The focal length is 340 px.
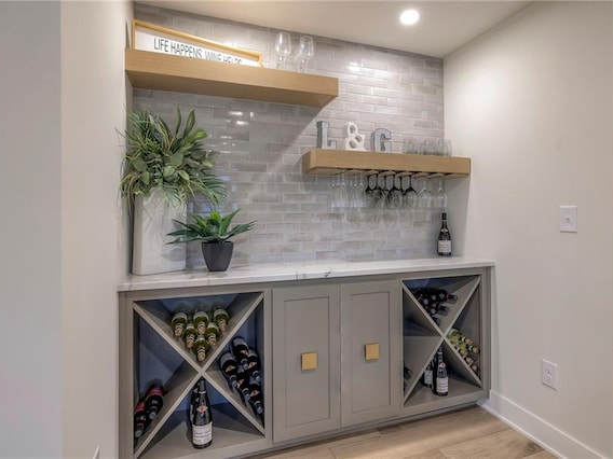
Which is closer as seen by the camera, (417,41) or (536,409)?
(536,409)

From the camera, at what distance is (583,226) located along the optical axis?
60.3 inches

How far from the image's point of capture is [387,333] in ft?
6.04

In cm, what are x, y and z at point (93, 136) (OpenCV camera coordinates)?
(-65, -29, 106)

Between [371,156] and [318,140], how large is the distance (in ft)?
1.12

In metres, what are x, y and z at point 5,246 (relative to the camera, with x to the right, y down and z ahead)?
(-0.63, 0.03, 0.73)

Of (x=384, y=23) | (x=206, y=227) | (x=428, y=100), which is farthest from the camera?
(x=428, y=100)

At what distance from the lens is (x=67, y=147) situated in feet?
2.65

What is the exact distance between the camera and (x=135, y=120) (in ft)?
5.19

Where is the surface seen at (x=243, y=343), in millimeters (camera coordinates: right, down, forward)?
(-356, 648, 1927)

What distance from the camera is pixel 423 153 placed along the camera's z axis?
224cm

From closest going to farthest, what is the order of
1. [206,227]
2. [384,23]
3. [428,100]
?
1. [206,227]
2. [384,23]
3. [428,100]

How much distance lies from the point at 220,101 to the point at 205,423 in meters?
1.73

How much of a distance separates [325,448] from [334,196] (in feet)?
4.76

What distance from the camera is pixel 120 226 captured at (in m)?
1.47

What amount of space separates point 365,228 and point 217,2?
5.23 ft

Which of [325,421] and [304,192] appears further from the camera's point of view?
[304,192]

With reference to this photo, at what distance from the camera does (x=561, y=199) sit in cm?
163

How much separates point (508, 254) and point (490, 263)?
12 cm

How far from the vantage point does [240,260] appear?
205cm

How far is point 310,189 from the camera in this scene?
86.3 inches

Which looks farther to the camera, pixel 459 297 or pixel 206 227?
pixel 459 297

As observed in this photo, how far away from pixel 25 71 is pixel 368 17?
184 cm
